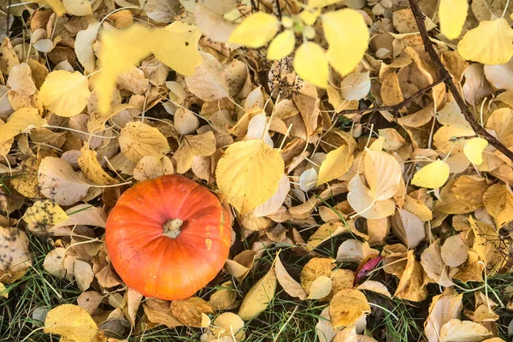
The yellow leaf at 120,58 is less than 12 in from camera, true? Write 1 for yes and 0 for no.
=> 0
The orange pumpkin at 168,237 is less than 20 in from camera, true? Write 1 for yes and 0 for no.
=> 0
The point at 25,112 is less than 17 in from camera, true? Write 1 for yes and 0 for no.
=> 0
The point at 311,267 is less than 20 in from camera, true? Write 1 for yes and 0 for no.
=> 0
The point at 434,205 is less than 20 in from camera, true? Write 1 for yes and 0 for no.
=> 0
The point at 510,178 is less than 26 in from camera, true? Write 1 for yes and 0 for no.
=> 0
